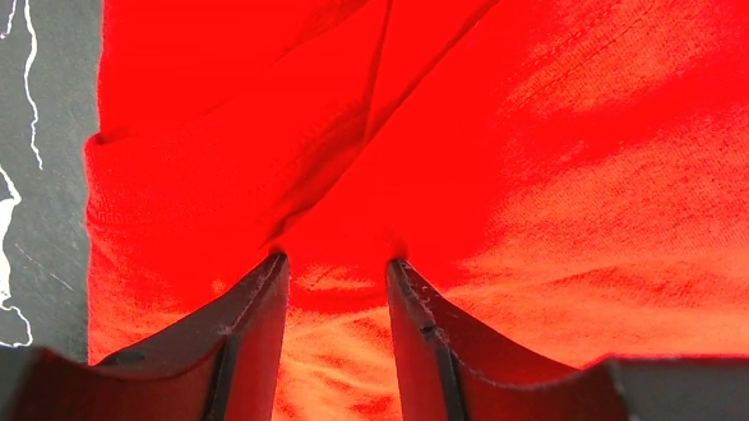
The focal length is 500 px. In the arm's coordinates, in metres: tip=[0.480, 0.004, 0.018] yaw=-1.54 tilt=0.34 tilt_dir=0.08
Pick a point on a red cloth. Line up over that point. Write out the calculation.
Red cloth: at (486, 91)
Where the gripper would land: (336, 269)
Offset right in the picture ≈ 0.034 m
Offset up in the picture ≈ 0.058 m
Picture right, in the arm's axes = (cos(yaw), sin(yaw)) = (cos(-1.54), sin(-1.54)) = (0.031, -1.000)
Picture up, in the arm's axes = (-sin(yaw), cos(yaw)) = (1.000, 0.031)
Move = offset right × picture right + offset up × picture up = 0.034 × (0.031, -1.000) + 0.058 × (1.000, 0.031) = (0.059, -0.032) m
Target = tip + move = (0.480, 0.004) + (0.059, -0.032) = (0.539, -0.028) m
Distance to move = √(0.059² + (-0.032)²) = 0.067 m
Lined up already (within 0.02 m)? 0.067 ≥ 0.02, so no
